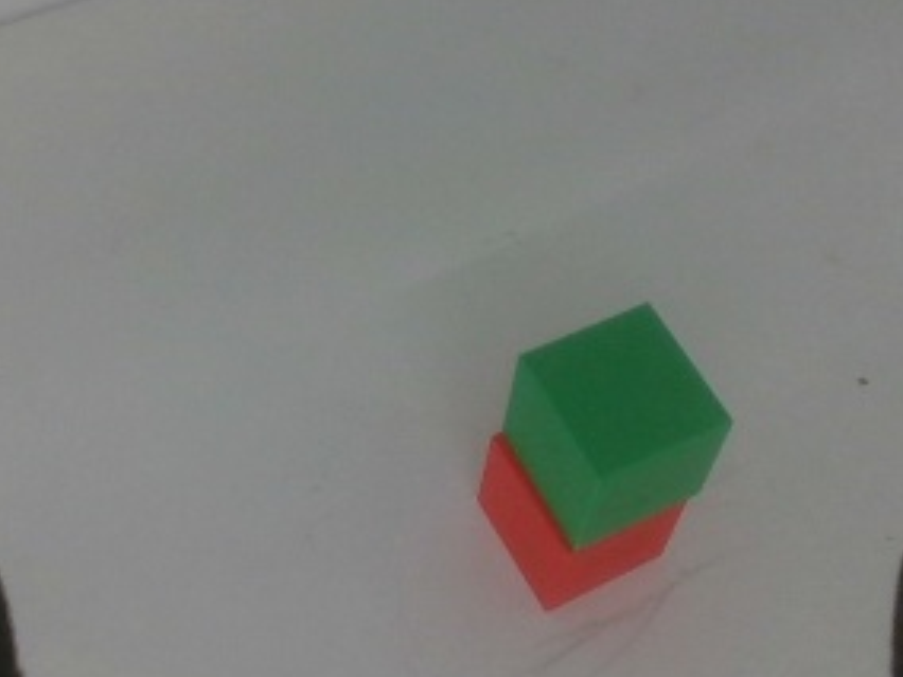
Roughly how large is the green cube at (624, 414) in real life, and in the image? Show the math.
Physical size ~ 6.5 cm
Edge pixels: (528, 473), (697, 371)
Apparent size = sqrt((697 - 528)**2 + (473 - 371)**2) = 197 px
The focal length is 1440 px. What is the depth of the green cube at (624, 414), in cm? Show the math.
Depth = focal length * physical size / apparent size = 1440 * 6.5 / 197 = 47.5 cm
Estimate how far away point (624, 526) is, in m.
0.472
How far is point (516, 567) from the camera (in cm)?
52.6
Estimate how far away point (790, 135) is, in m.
0.650
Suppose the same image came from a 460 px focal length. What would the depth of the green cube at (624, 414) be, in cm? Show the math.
Depth = focal length * physical size / apparent size = 460 * 6.5 / 197 = 15.2 cm
